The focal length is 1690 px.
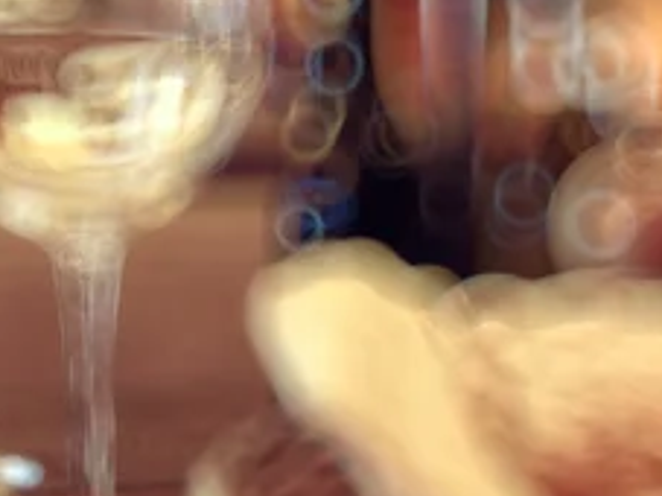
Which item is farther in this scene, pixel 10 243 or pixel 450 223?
pixel 450 223

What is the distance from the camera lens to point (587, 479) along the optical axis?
276mm

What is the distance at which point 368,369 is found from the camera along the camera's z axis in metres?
0.25

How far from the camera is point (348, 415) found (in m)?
0.23

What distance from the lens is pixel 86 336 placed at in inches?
20.4

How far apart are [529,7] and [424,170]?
0.73m

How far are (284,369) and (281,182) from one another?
1996 mm

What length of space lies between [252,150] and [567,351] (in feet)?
6.08

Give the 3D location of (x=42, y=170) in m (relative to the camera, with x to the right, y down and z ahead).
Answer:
(-0.09, -0.02, 0.52)

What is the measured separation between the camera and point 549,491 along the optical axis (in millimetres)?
272

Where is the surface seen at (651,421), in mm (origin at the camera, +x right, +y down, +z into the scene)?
(53, 29, 289)

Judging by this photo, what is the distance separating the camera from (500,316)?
34 cm

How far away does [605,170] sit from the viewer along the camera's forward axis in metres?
4.96

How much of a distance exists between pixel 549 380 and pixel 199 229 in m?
0.87

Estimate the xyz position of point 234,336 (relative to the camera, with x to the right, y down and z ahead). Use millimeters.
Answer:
(-57, 53, 1002)

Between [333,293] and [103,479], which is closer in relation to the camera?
[333,293]

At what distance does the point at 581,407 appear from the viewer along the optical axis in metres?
0.30

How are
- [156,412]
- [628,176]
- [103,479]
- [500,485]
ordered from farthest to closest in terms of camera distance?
[628,176] → [156,412] → [103,479] → [500,485]

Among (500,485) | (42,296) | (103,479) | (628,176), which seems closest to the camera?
(500,485)

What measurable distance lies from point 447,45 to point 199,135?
16.0 feet

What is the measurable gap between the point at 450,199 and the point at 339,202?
13.7 inches

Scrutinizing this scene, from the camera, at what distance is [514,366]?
0.31 m

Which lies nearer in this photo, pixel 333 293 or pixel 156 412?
pixel 333 293
